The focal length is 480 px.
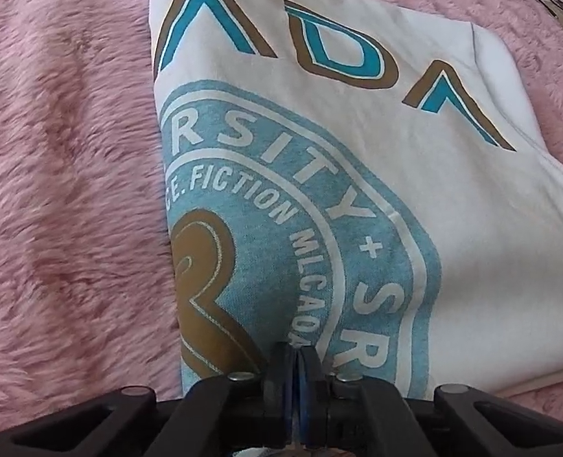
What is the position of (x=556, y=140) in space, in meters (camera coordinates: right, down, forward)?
(0.232, -0.076, 0.357)

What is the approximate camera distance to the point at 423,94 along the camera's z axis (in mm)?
262

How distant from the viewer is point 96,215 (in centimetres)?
17.6

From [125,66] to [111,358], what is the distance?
0.16m

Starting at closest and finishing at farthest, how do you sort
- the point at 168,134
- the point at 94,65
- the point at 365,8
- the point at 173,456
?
the point at 173,456, the point at 168,134, the point at 94,65, the point at 365,8

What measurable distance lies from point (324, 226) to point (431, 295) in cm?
5.1

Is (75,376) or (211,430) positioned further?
(75,376)

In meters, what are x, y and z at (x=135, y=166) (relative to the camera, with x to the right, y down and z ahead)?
(-0.062, -0.027, 0.197)

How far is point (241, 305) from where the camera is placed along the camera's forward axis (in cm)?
15.0

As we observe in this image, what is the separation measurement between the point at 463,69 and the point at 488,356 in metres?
0.21

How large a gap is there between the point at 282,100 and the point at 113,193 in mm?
85

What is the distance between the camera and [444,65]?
301 mm

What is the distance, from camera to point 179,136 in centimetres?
19.0

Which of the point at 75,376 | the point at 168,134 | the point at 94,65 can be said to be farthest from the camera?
the point at 94,65

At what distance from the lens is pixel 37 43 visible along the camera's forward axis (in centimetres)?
22.4

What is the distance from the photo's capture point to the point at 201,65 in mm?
211

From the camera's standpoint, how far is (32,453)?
0.208ft

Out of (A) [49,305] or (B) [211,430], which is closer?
(B) [211,430]

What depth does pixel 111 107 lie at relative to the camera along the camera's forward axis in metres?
0.21

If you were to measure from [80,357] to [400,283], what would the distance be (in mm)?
117

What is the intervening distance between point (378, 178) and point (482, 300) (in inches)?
2.72

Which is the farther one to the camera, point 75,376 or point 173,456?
point 75,376

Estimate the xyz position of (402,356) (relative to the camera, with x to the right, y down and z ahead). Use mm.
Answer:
(45, 47, 171)
